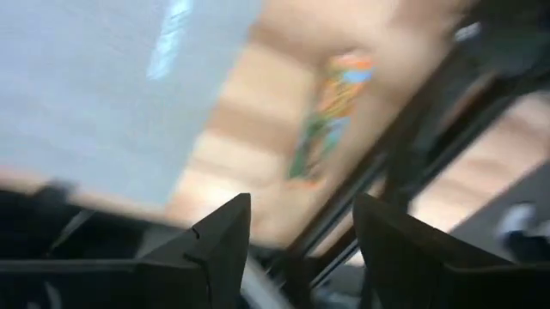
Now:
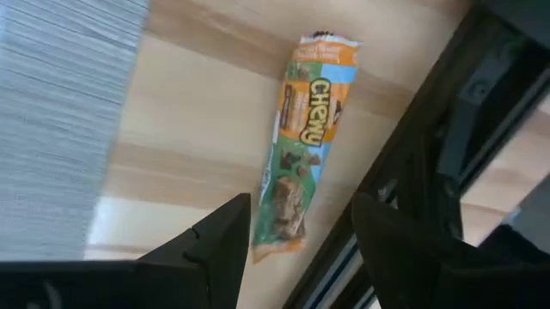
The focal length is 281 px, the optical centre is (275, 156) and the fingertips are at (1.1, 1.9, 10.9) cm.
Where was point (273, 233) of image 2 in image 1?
[302, 171]
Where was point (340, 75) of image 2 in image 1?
[352, 79]
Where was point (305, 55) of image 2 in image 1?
[334, 64]
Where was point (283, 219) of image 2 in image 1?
[308, 165]
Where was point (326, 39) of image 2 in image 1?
[348, 56]
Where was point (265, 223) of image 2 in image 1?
[297, 165]
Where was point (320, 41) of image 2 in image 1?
[345, 57]
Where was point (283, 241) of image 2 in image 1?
[308, 179]
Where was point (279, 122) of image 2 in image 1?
[313, 100]
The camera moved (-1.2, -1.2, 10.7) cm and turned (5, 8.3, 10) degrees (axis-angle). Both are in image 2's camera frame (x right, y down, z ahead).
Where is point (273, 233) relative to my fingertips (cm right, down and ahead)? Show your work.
Match in image 1: (302, 171)
Lens distortion: small
Without the rotation = (302, 171) rotated by (-5, -8.3, -10) degrees = (266, 194)
Shift in y = 194 − 233 = -39 px
Pixels from centre = 194 − 156 = 38 px
Depth = (focal length × move down − pixels from centre × move ahead) ÷ shift = (281 × (-1.2) − 38 × 10.7) ÷ (-39) = (-337.2 − 406.6) ÷ (-39) = -743.8 ÷ (-39) = 19.1 cm
Right of the camera = (x − centre x) × depth ÷ focal length = (273 − 275) × 19.1 ÷ 281 = -0.1 cm
Down from the camera = (y − centre y) × depth ÷ focal length = (233 − 156) × 19.1 ÷ 281 = 5.2 cm
From the fingertips = (right, down, depth) − fingertips = (-0.1, 5.2, 19.1) − (1.1, 1.9, 10.9) = (-1.2, 3.3, 8.2) cm
If I closed now, would that point be between the fingertips? no
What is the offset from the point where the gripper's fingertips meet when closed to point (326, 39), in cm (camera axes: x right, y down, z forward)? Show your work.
Match in image 1: (348, 56)
Lens distortion: small
Without the rotation = (348, 56) rotated by (-5, -8.3, -10) degrees = (289, 78)
Shift in y = 78 − 39 = 39 px
Pixels from centre = 78 − 156 = -78 px
Depth = (focal length × move down − pixels from centre × move ahead) ÷ shift = (281 × (-1.2) − (-78) × 10.7) ÷ 39 = (-337.2 − (-834.6)) ÷ 39 = 497.4 ÷ 39 = 12.8 cm
Right of the camera = (x − centre x) × depth ÷ focal length = (326 − 275) × 12.8 ÷ 281 = 2.3 cm
Down from the camera = (y − centre y) × depth ÷ focal length = (39 − 156) × 12.8 ÷ 281 = -5.3 cm
From the fingertips = (right, down, depth) − fingertips = (2.3, -5.3, 12.8) − (1.1, 1.9, 10.9) = (1.2, -7.2, 1.9) cm
If I closed now, would that point be between the fingertips? no
